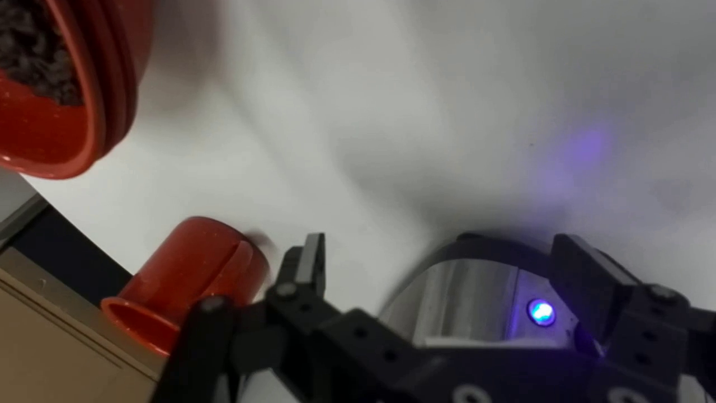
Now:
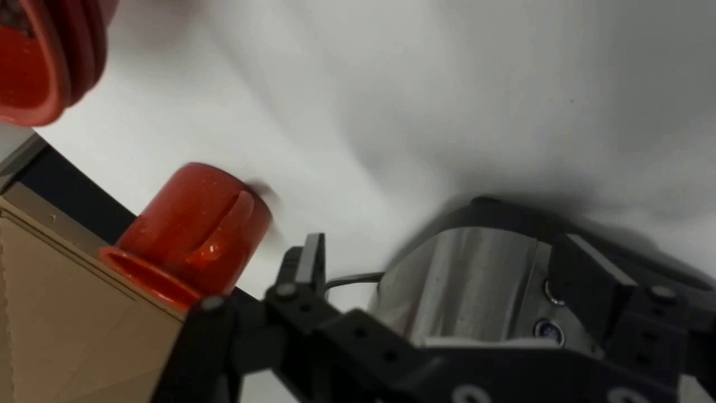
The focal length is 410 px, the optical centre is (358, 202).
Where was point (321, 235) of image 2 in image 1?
on the gripper
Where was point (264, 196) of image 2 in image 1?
[261, 246]
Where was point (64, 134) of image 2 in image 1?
[69, 197]
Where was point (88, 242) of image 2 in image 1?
[76, 307]
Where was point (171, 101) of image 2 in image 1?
[178, 157]
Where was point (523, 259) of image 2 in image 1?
[506, 286]
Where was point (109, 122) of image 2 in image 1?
[116, 180]
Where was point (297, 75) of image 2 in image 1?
[297, 130]
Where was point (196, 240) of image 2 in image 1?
[197, 288]
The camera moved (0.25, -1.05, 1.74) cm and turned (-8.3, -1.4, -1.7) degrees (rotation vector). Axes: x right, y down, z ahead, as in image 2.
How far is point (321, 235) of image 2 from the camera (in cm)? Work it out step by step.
Match in image 1: it moves with the camera, so can't triangulate
Depth by eye ≈ 15.2 cm
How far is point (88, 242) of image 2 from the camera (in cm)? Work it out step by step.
Match in image 1: (76, 307)
Lens distortion: small
Corrected for the turn = (76, 307) rotated by (8.3, 1.4, 1.7) degrees = (95, 237)
Disparity in x = 95 - 88 = 7 px, too small to triangulate
Depth by eye ≈ 76.2 cm
